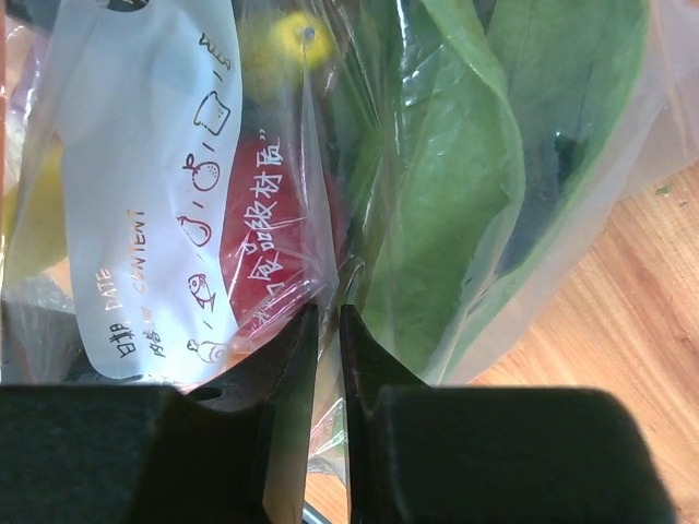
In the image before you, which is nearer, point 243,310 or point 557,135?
point 243,310

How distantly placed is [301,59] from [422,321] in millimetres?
107

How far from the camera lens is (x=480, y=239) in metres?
0.164

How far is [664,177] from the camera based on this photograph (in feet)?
0.507

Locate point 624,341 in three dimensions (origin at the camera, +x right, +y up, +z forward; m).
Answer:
(0.125, -0.037, 0.189)

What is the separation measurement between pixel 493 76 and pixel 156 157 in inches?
4.30

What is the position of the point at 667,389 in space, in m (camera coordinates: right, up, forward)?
(0.149, -0.060, 0.195)

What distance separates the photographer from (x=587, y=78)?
0.468 feet

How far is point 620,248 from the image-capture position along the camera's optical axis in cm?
17.0

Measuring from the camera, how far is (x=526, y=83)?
146mm

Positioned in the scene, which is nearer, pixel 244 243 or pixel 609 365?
pixel 244 243

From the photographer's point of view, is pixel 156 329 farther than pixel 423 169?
No

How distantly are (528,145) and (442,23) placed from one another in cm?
5.3

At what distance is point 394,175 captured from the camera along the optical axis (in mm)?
156

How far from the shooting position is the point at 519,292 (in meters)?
0.189

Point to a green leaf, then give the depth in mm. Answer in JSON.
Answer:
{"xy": [459, 186], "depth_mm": 156}

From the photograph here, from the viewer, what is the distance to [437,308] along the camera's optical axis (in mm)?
172

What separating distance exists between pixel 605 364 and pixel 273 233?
169 millimetres
